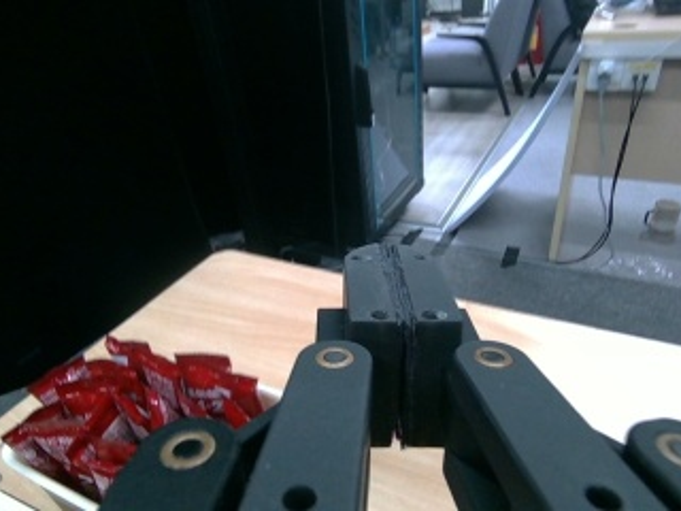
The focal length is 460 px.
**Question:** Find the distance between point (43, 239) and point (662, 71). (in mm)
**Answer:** 1643 mm

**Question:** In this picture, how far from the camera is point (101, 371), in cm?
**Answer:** 21.8 cm

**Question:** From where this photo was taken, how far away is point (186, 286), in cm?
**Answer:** 55.7 cm

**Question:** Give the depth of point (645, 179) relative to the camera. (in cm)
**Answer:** 136.4 cm

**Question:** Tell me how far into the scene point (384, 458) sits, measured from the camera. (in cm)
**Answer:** 33.6 cm

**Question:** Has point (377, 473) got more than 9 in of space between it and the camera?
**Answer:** Yes

